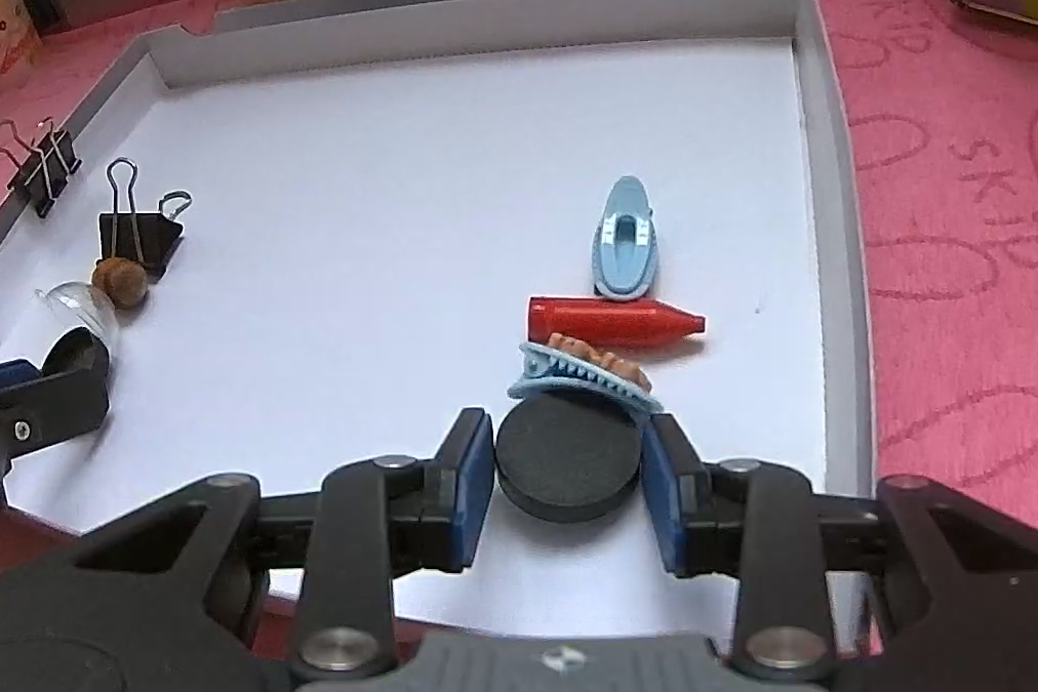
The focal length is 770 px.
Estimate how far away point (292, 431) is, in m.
0.196
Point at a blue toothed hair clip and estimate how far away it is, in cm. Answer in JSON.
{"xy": [581, 377], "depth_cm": 17.9}
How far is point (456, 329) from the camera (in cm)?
21.0
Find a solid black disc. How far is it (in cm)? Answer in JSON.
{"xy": [567, 459], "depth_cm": 16.8}
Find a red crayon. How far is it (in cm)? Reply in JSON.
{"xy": [616, 323], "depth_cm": 19.0}
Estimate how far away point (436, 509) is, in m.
0.094
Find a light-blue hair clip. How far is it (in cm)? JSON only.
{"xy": [627, 239], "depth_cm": 21.1}
